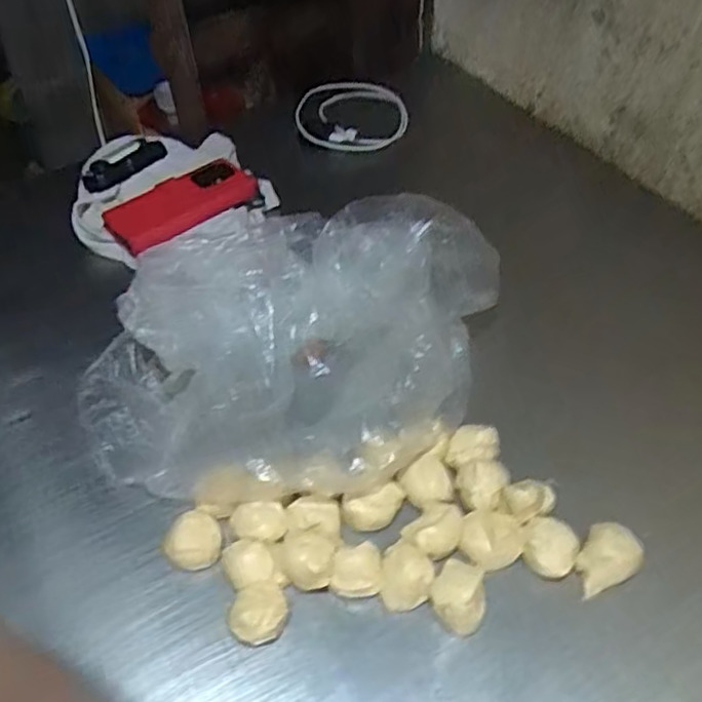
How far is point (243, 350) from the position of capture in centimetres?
54.7

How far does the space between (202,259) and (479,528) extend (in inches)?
12.99

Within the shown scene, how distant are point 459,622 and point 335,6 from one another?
3.235 feet

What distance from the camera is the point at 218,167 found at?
0.827m

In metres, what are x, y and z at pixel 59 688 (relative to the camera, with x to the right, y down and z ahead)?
(-0.146, 0.169, 0.345)

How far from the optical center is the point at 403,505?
0.573 m

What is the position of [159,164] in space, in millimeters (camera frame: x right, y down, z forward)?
(-233, -227, 841)

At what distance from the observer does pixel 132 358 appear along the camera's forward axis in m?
0.647

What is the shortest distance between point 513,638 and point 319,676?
14.4cm

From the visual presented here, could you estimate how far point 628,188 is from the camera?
0.856 metres

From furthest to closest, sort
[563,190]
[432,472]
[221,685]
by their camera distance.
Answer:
[563,190]
[432,472]
[221,685]

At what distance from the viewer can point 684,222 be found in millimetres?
816

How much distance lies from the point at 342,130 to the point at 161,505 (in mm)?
559

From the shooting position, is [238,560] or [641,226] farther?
[641,226]

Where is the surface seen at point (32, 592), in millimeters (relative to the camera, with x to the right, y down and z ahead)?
(-247, 187, 535)

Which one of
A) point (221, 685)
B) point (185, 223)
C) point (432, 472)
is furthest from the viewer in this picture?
point (185, 223)

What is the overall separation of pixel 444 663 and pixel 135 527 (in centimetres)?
26.6

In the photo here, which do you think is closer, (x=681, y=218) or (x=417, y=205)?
(x=417, y=205)

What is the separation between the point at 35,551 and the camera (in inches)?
22.08

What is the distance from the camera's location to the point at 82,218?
0.792m

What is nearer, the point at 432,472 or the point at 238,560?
the point at 238,560

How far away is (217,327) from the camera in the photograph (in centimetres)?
55.0

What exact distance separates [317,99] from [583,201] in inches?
14.75
